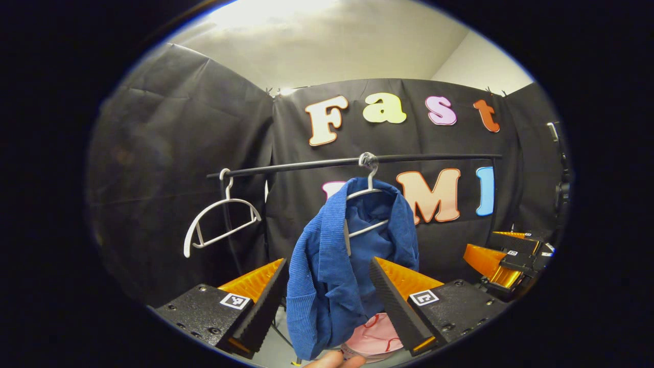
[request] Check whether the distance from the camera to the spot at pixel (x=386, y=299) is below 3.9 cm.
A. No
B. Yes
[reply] A
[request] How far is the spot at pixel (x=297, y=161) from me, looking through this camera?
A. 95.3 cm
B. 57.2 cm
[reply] A
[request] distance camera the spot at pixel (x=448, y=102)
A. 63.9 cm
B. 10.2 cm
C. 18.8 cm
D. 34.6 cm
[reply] A
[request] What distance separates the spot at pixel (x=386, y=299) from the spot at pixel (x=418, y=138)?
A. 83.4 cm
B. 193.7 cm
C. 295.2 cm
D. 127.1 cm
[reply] A
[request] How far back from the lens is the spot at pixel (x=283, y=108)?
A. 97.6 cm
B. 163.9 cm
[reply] A
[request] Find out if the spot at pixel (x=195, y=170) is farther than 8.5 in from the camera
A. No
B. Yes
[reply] B
